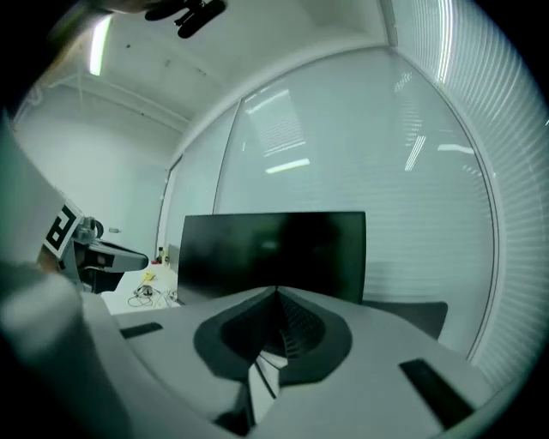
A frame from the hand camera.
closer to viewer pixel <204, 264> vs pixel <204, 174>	Pixel <204, 264>
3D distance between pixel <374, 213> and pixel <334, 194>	139 millimetres
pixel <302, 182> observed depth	481 millimetres
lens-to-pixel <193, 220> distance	452 millimetres
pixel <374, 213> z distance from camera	334 millimetres
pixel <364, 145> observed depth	366 millimetres
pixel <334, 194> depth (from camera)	408 millimetres
